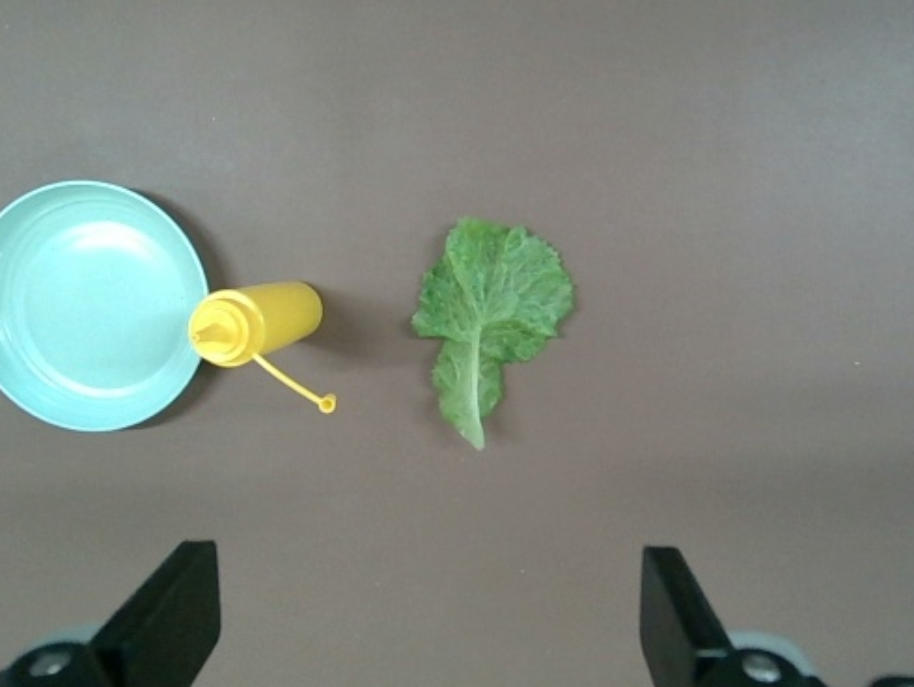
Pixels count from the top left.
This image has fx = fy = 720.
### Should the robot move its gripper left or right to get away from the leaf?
Left

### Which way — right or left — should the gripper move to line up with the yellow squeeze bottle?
Left

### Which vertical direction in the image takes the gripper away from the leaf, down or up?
Down

